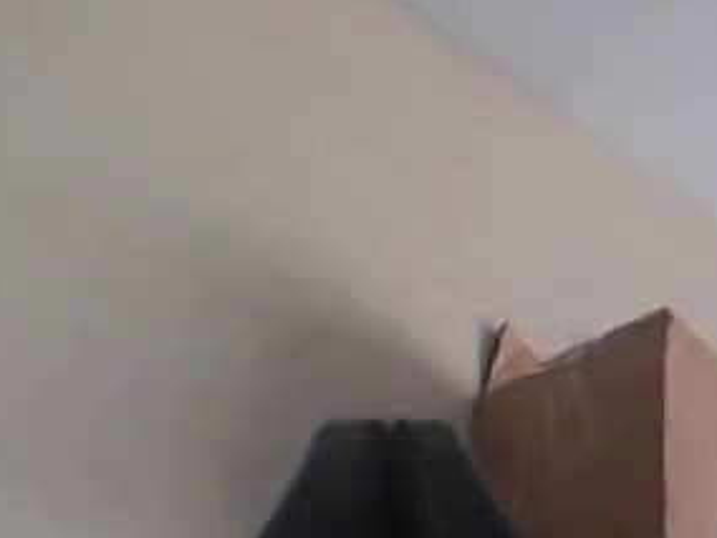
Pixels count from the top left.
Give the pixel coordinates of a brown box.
(695, 493)
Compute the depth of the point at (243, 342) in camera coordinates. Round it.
0.48 meters
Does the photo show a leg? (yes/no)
no
